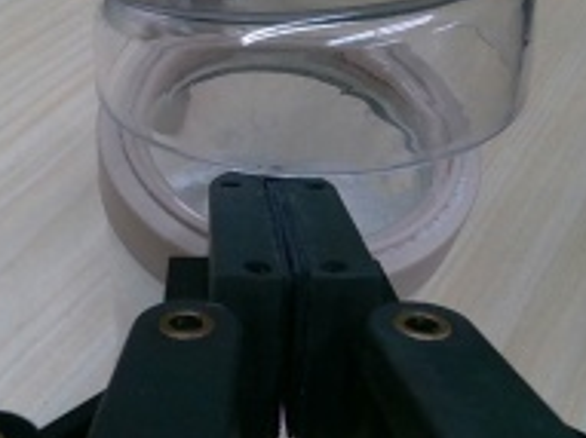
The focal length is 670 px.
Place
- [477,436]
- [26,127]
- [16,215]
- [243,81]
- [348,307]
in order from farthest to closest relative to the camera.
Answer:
[26,127] → [16,215] → [243,81] → [348,307] → [477,436]

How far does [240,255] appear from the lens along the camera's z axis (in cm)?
8.5

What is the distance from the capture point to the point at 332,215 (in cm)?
9.6

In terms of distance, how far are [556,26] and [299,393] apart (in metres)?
0.309

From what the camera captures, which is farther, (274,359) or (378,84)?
(378,84)

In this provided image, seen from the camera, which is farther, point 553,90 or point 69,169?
point 553,90

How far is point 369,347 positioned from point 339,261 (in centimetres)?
1.3

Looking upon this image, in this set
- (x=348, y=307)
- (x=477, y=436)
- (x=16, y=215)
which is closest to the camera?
(x=477, y=436)

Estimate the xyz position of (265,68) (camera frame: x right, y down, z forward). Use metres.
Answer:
(-0.006, -0.033, 0.147)

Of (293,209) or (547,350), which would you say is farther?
(547,350)

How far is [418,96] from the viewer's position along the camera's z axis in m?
0.149

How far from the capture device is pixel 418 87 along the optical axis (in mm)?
149

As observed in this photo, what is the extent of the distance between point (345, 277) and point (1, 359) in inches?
5.82

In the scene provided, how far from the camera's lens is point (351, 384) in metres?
0.082

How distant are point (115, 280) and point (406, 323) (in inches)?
6.03

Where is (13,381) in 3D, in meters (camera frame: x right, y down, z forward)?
(-0.082, 0.048, 0.186)

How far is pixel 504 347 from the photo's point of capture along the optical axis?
22.4 cm

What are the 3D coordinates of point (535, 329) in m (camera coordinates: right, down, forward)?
(0.080, 0.037, 0.231)

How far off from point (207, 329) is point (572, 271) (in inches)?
8.13

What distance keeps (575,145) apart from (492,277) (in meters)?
0.085

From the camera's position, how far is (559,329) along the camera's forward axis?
232 millimetres

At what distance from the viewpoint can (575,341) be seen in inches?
9.05

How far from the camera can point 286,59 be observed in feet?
0.486
